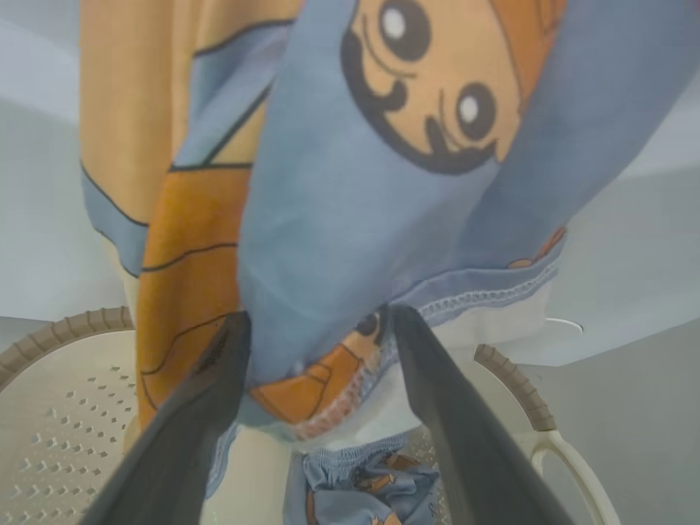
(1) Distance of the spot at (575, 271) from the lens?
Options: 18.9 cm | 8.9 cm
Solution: 18.9 cm
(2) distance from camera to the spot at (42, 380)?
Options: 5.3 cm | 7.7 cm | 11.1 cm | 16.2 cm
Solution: 16.2 cm
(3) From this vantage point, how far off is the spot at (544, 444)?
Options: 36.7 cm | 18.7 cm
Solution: 18.7 cm
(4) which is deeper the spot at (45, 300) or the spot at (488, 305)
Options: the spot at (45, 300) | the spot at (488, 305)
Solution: the spot at (45, 300)
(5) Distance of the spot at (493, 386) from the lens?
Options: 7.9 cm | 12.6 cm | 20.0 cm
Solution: 20.0 cm
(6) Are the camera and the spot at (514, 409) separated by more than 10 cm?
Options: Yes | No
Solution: Yes
